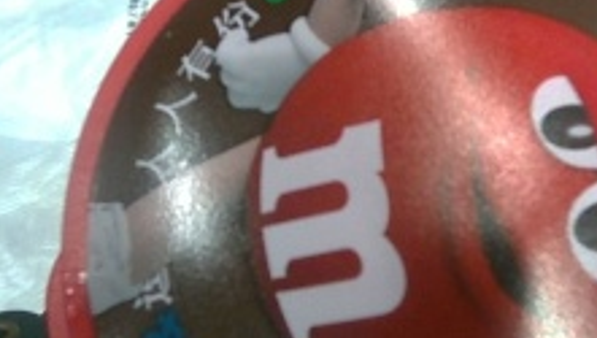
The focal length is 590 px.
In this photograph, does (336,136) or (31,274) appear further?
(31,274)

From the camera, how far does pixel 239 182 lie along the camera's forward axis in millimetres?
42

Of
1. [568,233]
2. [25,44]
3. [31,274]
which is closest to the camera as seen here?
[568,233]

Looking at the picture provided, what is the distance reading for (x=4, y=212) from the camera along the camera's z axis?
0.170m

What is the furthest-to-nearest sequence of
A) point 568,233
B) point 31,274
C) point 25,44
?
1. point 25,44
2. point 31,274
3. point 568,233

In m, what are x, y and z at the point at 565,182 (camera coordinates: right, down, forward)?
(0.019, 0.001, 0.039)

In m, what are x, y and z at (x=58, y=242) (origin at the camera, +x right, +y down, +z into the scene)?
(-0.068, 0.021, 0.174)

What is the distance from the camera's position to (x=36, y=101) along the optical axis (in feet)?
0.605

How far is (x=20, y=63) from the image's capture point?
18.8cm

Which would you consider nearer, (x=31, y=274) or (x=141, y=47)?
(x=141, y=47)

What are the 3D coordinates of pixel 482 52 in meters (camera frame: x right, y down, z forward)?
(0.014, -0.009, 0.042)

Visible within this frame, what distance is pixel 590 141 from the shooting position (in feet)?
0.130

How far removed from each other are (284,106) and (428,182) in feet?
0.038

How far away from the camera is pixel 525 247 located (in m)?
0.038

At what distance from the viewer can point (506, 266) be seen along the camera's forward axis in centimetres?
3.8

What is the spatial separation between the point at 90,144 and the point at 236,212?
0.49 inches

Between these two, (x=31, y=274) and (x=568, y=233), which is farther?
(x=31, y=274)

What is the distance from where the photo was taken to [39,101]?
0.185 metres

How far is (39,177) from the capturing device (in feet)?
0.577

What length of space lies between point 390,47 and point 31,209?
154 mm

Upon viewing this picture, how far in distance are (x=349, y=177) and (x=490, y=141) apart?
0.034ft
